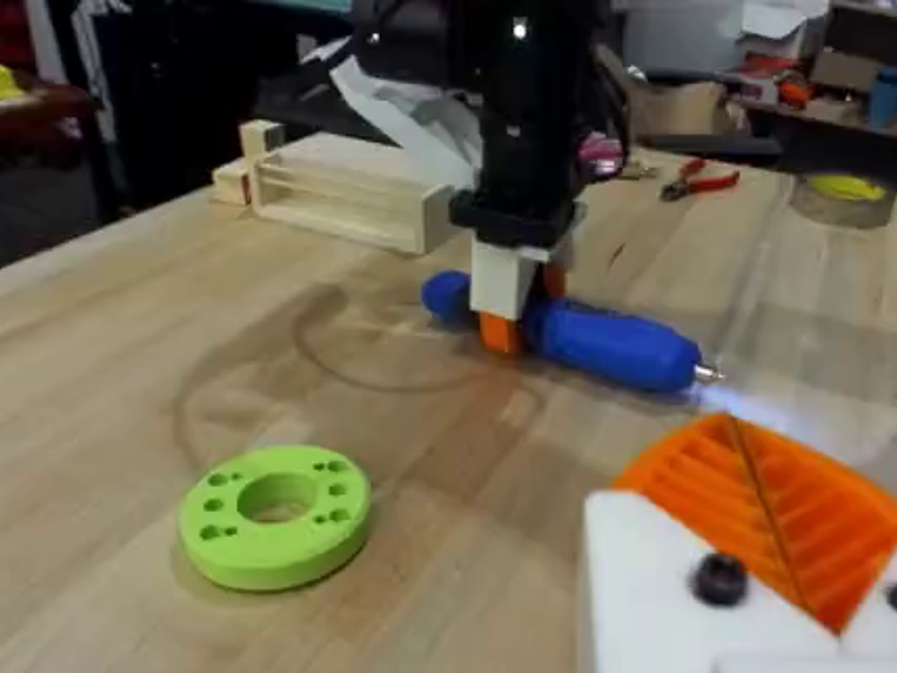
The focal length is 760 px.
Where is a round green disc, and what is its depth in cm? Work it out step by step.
Location: (273, 516)
Endpoints: (179, 518), (367, 518)
Size in the image = 367 - 179 = 188 px
True size ≈ 8.7 cm
Depth = focal length · true size / size in the image = 760 · 8.7 / 188 = 35.2 cm
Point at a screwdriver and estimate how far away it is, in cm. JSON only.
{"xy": [627, 349], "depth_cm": 49.1}
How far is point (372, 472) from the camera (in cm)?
42.4
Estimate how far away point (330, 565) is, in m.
0.356
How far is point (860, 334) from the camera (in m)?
0.600
